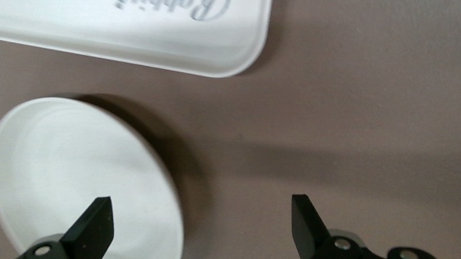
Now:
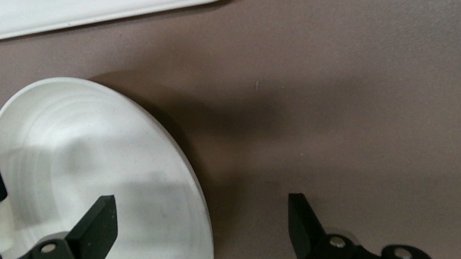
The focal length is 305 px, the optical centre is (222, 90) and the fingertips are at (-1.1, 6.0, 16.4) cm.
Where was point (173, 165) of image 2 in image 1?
[159, 179]
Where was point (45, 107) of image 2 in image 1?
[47, 112]
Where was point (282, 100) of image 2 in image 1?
[262, 152]
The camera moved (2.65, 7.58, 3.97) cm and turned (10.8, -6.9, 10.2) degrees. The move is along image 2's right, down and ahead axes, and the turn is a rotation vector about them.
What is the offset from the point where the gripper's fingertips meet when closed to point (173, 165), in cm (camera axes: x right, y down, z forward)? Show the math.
Same point in image 1: (159, 179)
Lens distortion: small
Without the rotation = (159, 179) rotated by (-10.8, 6.9, -10.2) degrees = (216, 251)
Parallax in y = 251 - 165 = 86 px
Pixels from centre = 251 - 90 = 161 px
Depth = (focal length * move down - pixels from centre * move ahead) / parallax = (305 * 7.58 - 161 * 3.97) / 86 = (2311.9 - 639.17) / 86 = 1672.73 / 86 = 19.5 cm
Right of the camera = (x - centre x) * depth / focal length = (173 - 222) * 19.5 / 305 = -3.1 cm
Down from the camera = (y - centre y) * depth / focal length = (165 - 90) * 19.5 / 305 = 4.8 cm
Offset = (right, down, depth) - fingertips = (-3.1, 4.8, 19.5) - (-1.1, 6.0, 16.4) = (-2.0, -1.2, 3.1) cm
Between the fingers? no
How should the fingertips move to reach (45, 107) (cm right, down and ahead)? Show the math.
Same point in image 1: (47, 112)
Lens distortion: small
Without the rotation = (47, 112) rotated by (-10.8, 6.9, -10.2) degrees = (98, 195)
Parallax in y = 195 - 107 = 88 px
Pixels from centre = 195 - 90 = 105 px
Depth = (focal length * move down - pixels from centre * move ahead) / parallax = (305 * 7.58 - 105 * 3.97) / 88 = (2311.9 - 416.85) / 88 = 1895.05 / 88 = 21.5 cm
Right of the camera = (x - centre x) * depth / focal length = (45 - 222) * 21.5 / 305 = -12.5 cm
Down from the camera = (y - centre y) * depth / focal length = (107 - 90) * 21.5 / 305 = 1.2 cm
Offset = (right, down, depth) - fingertips = (-12.5, 1.2, 21.5) - (-1.1, 6.0, 16.4) = (-11.4, -4.8, 5.1) cm
Between the fingers? no
